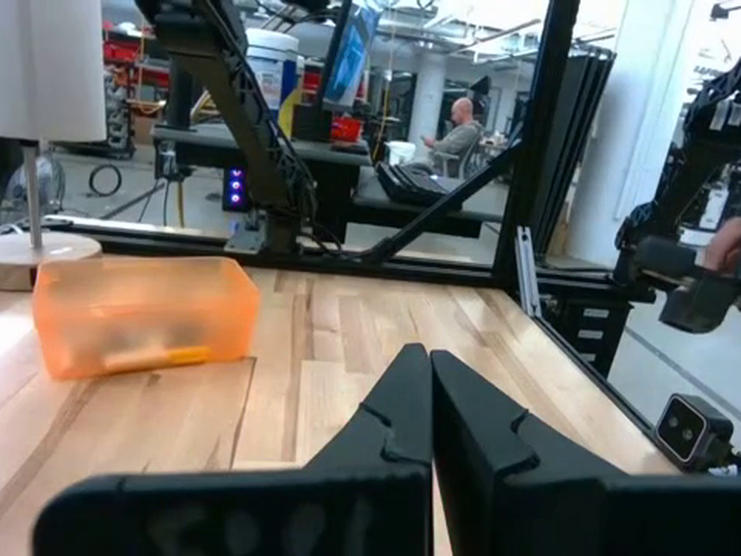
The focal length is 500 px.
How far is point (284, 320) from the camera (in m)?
0.570
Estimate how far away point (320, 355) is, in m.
0.502
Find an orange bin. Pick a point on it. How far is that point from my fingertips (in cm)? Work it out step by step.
Where the fingertips would meet: at (435, 371), depth ≈ 11.0 cm
Orange bin: at (135, 314), depth ≈ 41.8 cm
Forward = object depth - fingertip depth = 41.8 - 11.0 = 30.8 cm
Right of the fingertips ≈ -22.3 cm
Down from the fingertips ≈ 0.7 cm
Total distance = √(forward² + right² + down²) = √(30.8² + (-22.3)² + 0.7²) = 38.0 cm
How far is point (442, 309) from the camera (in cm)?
66.9
